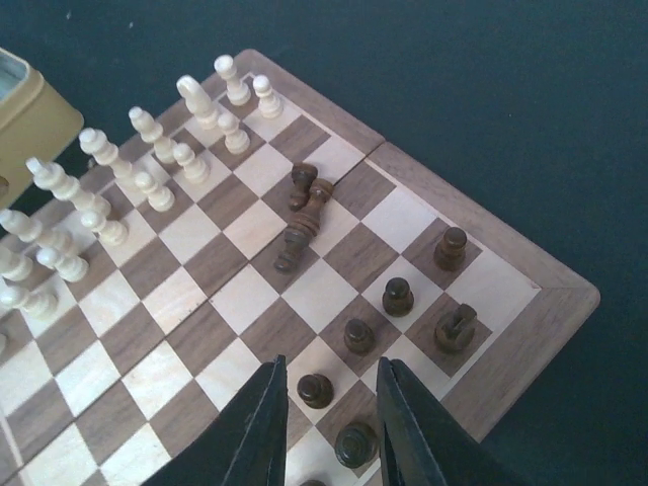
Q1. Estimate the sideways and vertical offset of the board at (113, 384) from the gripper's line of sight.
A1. 4.5 inches left, 3.4 inches down

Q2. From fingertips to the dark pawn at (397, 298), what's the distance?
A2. around 3.6 inches

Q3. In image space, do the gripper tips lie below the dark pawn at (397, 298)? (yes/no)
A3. yes

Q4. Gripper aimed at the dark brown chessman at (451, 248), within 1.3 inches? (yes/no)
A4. no

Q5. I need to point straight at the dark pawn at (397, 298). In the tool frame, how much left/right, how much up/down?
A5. 1.2 inches right, 1.1 inches down

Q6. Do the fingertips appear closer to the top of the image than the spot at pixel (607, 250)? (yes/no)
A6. no

